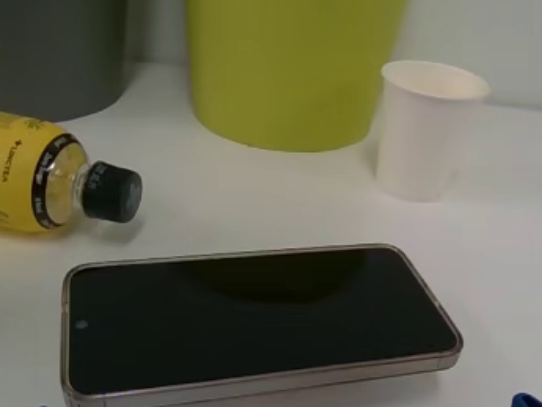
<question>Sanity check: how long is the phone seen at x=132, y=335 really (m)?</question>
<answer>0.16 metres end to end.</answer>
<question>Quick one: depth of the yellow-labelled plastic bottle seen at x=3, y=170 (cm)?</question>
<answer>32 centimetres or so.</answer>
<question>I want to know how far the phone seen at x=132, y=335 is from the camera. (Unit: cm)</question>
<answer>The phone seen at x=132, y=335 sits about 24 centimetres away.</answer>
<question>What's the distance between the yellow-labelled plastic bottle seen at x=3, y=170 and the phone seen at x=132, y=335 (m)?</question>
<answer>roughly 0.14 metres</answer>
